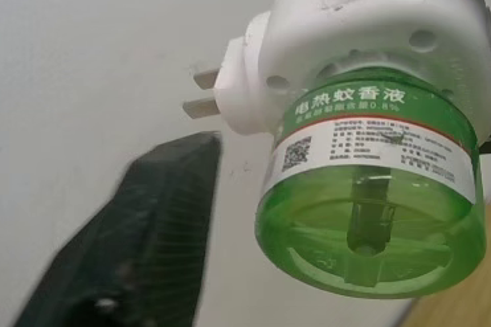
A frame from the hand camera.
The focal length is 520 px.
Before the grasp: does the translucent green plastic liquid bottle fit within a 2 centimetres grip aperture? Nope
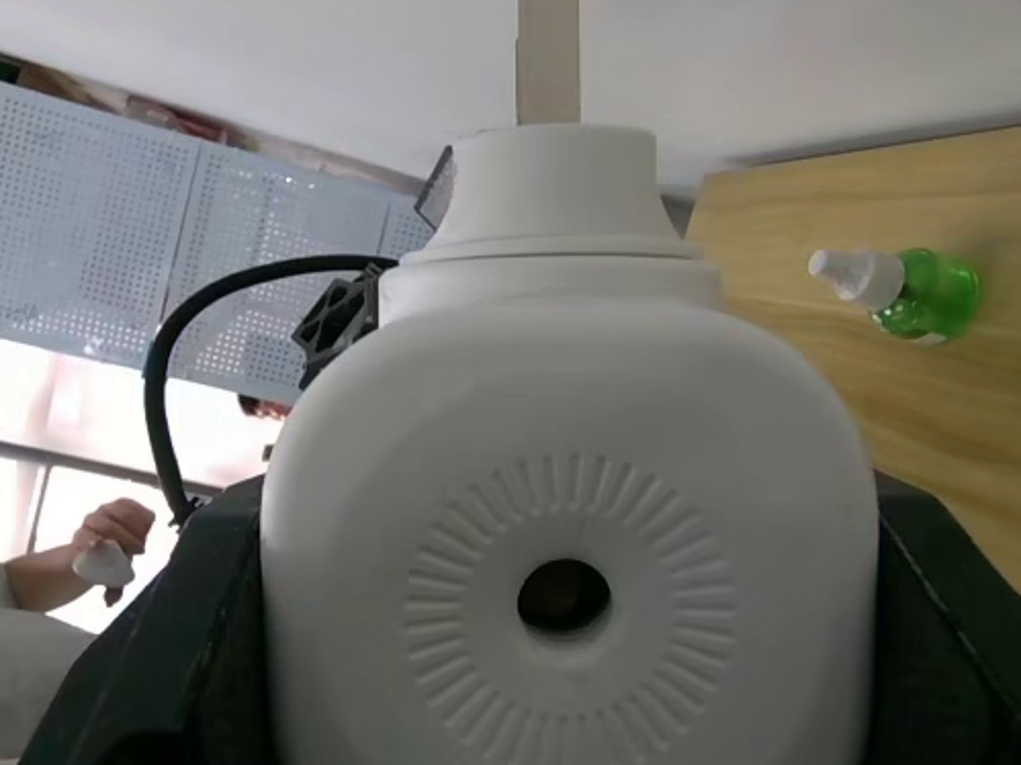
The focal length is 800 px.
Before the grasp: does the white cap fit within a 4 centimetres grip aperture? Yep
